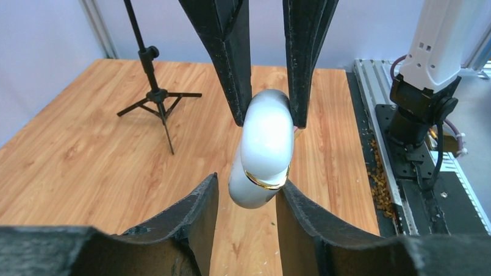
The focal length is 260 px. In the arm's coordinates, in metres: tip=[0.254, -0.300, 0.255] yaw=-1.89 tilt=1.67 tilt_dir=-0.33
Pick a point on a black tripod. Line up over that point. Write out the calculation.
Black tripod: pixel (157, 98)
Where the gripper would land: (247, 179)
Gap right in the image ≈ -0.191 m
Gap up in the image ≈ 0.338 m
Image right, in the arm's axes = (cos(yaw), sin(yaw)) = (cos(-1.89), sin(-1.89)) = (-0.314, -0.949)
Image up, in the arm's axes = (-sin(yaw), cos(yaw)) = (0.949, -0.314)
Move = gap right * image right + gap up * image up = -0.191 * (-0.314, -0.949) + 0.338 * (0.949, -0.314) = (0.381, 0.075) m
Target = tip + move = (0.254, -0.300) + (0.381, 0.075) = (0.635, -0.225) m
Length of the move = sqrt(0.381^2 + 0.075^2) = 0.388 m
Lined up already (within 0.02 m)? 0.388 >= 0.02, so no
